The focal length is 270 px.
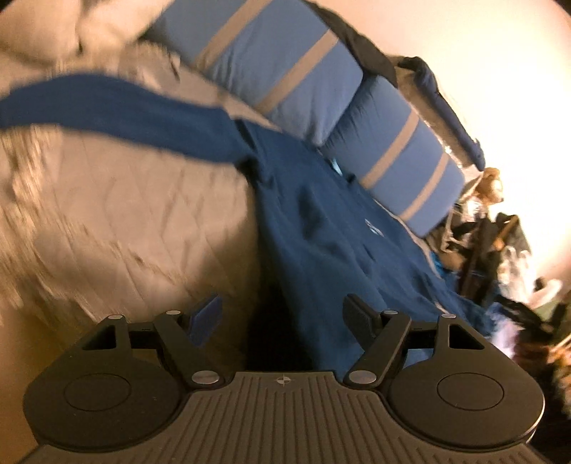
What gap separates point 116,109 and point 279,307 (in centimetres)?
29.9

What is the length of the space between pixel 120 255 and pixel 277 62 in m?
0.575

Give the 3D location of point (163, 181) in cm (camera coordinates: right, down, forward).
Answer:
(-12.6, -6.0, 25.7)

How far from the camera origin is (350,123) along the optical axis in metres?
0.691

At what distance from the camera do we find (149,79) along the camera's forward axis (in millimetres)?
360

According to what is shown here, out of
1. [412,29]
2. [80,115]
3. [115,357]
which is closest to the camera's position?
[115,357]

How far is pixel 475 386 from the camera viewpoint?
47 mm

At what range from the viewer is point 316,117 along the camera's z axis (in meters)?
0.647

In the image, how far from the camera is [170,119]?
309 millimetres

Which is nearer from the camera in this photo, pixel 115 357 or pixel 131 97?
pixel 115 357

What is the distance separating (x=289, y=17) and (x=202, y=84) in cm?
27.4

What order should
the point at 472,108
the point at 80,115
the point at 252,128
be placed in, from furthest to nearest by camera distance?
the point at 472,108
the point at 252,128
the point at 80,115

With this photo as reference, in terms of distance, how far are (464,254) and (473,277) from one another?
105mm

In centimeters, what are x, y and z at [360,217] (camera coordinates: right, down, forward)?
(18.2, -5.1, 61.4)

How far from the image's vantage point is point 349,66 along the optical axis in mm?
616

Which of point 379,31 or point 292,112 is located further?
point 379,31

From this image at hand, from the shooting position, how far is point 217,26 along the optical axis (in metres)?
0.445

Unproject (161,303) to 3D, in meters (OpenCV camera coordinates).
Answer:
(-0.098, 0.052, 0.195)

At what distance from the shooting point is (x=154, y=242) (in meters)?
0.217

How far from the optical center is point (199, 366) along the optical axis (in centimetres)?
6.5

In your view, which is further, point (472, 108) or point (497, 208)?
point (497, 208)

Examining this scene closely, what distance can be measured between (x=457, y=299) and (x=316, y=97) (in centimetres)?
77.2

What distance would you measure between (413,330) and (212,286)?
0.187m
